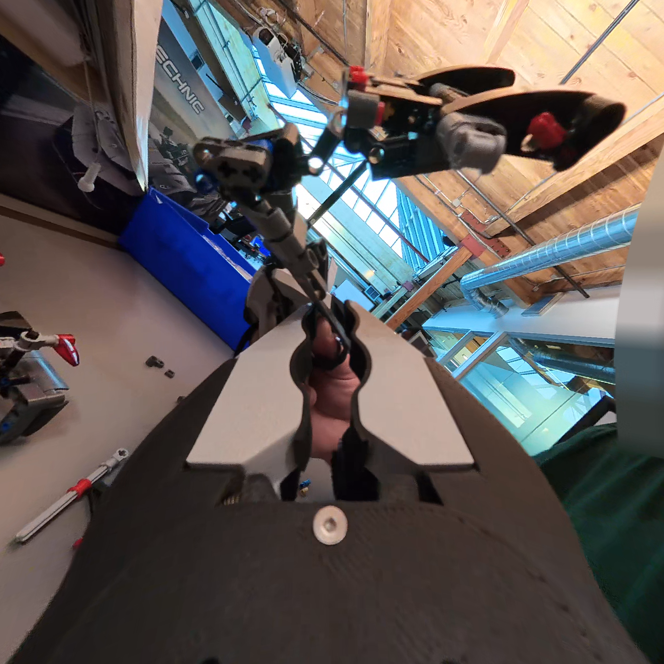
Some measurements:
Operator: Say the depth of the point at [20, 193].
Robot: 0.32 m
Operator: Say the depth of the point at [499, 341].
Robot: 4.17 m
Operator: Say the depth of the point at [513, 281].
Robot: 4.08 m
Operator: Say the depth of the point at [134, 112].
Robot: 0.19 m
Operator: Say the depth of the point at [609, 144].
Robot: 2.09 m
Operator: Say the depth of the point at [247, 25].
Robot: 3.96 m
Operator: Checking: how far is the point at [358, 42] from my camera right now?
Robot: 3.49 m
